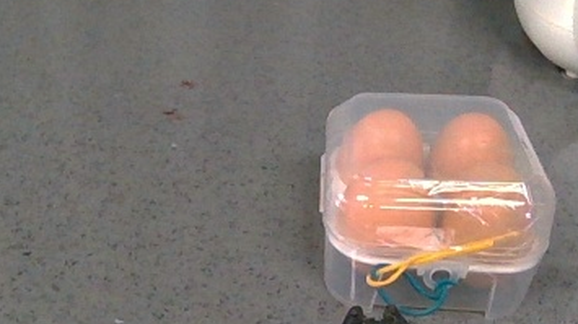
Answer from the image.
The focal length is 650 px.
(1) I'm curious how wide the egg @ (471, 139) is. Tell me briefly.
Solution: 39 millimeters or so.
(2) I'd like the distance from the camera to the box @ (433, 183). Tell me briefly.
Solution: Close to 285 millimeters.
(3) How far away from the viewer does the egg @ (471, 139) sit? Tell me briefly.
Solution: Estimated at 315 millimeters.
